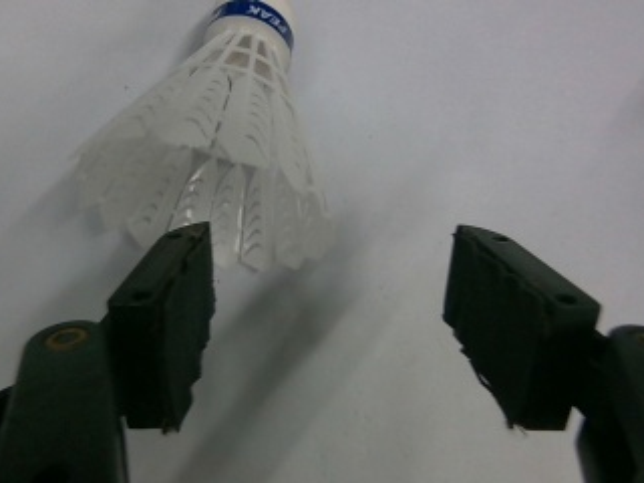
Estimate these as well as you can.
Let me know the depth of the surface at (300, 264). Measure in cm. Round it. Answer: Its depth is about 13 centimeters.
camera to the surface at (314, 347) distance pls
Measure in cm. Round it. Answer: Around 13 centimeters.
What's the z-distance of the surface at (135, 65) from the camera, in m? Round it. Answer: That's 0.13 meters.
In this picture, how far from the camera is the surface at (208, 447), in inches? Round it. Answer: About 5 inches.
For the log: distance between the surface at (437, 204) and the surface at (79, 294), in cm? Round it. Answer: The distance is about 11 centimeters.
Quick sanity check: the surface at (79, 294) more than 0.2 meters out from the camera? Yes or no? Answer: no
